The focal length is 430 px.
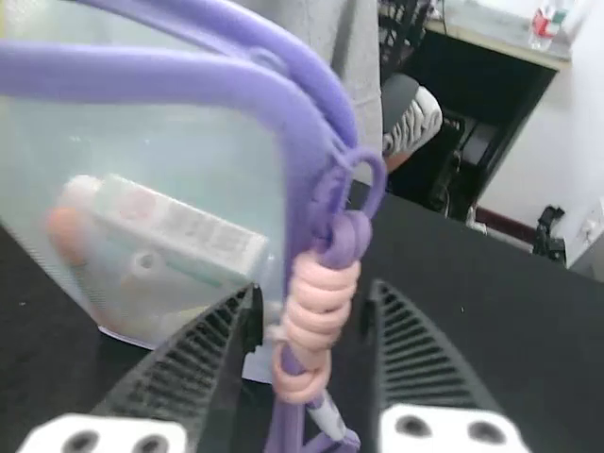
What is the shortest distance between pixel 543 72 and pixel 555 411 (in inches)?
45.34

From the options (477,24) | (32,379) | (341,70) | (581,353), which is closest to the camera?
(32,379)

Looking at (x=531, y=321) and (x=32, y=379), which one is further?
(x=531, y=321)

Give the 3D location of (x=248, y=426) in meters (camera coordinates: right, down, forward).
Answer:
(-0.026, 0.111, 0.233)

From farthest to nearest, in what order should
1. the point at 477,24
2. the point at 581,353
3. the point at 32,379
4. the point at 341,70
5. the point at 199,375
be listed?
the point at 477,24 > the point at 341,70 > the point at 581,353 > the point at 32,379 > the point at 199,375

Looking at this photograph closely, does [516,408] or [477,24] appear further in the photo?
[477,24]

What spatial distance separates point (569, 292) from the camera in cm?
34.9

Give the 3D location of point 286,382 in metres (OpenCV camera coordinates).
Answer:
(-0.003, 0.048, 0.128)

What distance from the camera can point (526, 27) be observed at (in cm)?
115.1

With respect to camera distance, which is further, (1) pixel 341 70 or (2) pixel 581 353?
(1) pixel 341 70

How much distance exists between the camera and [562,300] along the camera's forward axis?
1.116 feet

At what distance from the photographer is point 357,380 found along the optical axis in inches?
10.43

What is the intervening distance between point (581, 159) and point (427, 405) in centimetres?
145.9

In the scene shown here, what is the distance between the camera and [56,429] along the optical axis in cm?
7.4

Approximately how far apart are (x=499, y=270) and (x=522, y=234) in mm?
1266

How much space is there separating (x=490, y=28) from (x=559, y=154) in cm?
47.0

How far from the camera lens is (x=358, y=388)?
0.262 meters

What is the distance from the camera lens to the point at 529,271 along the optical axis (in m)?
0.359

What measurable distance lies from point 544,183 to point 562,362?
124.5 centimetres

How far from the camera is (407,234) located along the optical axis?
1.208ft

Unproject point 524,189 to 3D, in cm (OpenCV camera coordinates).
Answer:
(74.4, -10.7, 140.3)

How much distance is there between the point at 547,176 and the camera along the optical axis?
52.91 inches

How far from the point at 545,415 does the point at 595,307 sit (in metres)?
0.127
